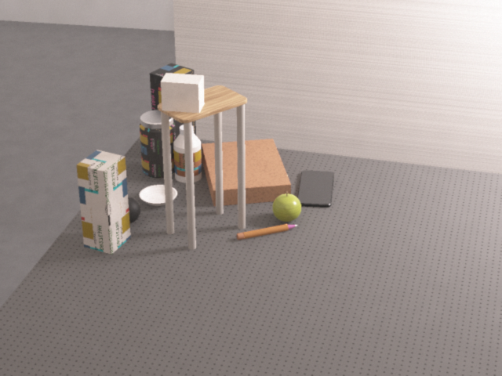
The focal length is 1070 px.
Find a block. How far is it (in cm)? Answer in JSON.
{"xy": [182, 92], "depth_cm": 200.1}
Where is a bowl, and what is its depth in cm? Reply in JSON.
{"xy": [155, 195], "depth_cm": 231.9}
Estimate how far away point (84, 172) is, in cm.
205.3
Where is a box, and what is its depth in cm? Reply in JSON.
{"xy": [259, 171], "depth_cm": 233.6}
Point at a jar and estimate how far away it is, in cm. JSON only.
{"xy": [154, 143], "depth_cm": 234.8}
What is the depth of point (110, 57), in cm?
481.7
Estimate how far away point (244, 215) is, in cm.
218.8
